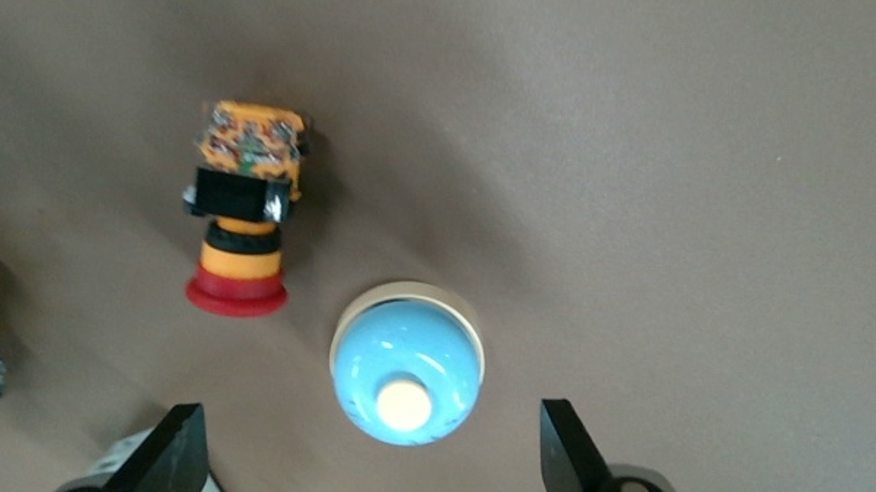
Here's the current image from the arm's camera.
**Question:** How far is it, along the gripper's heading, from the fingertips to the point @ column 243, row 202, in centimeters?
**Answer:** About 4.6 centimeters

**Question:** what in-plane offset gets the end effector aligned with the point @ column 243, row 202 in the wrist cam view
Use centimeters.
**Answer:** 4.8 centimeters to the left / 5.5 centimeters up

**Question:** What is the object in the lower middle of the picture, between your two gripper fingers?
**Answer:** It is a round, shiny blue dome with a cream-coloured knob and a cream rim.

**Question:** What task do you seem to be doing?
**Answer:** Possibly reaching for an object

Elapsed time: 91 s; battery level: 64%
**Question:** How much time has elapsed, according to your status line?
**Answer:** 91 s

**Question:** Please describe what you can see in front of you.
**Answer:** Two black gripper fingers reach in from the bottom edge over a plain grey-beige surface, where a glossy blue dome with a cream knob sits near an orange, black and red object, with parts of other items at the left edge.

